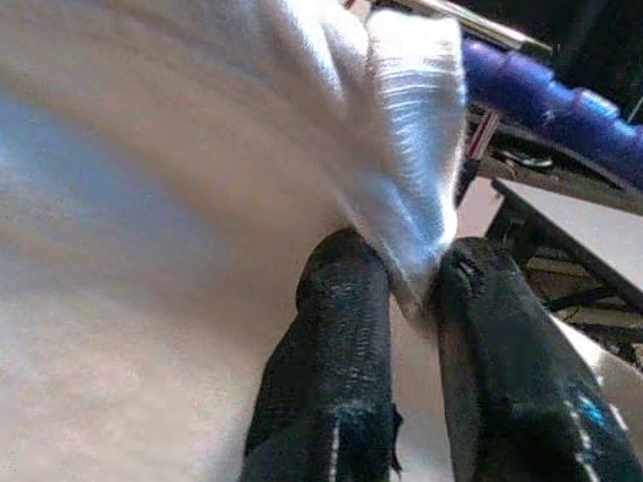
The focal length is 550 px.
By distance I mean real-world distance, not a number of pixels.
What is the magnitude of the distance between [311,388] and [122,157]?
6.0 centimetres

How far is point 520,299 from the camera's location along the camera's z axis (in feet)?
0.243

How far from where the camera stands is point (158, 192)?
0.101 meters

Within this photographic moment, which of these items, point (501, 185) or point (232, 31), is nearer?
point (232, 31)

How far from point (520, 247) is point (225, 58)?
82.1 cm

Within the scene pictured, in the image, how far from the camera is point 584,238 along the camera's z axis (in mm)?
737

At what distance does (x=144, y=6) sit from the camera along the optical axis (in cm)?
7.8

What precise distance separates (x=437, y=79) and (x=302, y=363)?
0.042m

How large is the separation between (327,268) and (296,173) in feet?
0.068

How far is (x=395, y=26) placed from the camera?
77mm

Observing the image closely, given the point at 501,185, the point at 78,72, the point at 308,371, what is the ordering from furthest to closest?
the point at 501,185, the point at 78,72, the point at 308,371

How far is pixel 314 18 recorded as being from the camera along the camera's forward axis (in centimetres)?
7.5

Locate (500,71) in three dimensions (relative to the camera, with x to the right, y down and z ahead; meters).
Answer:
(0.026, -0.025, 0.078)

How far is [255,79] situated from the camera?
81 mm

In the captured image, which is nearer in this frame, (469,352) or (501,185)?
(469,352)

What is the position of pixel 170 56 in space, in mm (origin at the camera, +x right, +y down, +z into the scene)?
(-22, -27, 82)

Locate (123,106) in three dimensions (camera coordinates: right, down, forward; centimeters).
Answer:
(-3.3, -2.2, 9.3)

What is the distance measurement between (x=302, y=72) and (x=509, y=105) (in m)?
0.031

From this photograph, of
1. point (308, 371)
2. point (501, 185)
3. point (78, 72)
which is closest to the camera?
point (308, 371)

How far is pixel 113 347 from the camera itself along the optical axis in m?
0.121

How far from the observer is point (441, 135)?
8.0 cm

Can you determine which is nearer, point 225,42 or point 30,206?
point 225,42

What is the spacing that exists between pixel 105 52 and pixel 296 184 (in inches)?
1.40
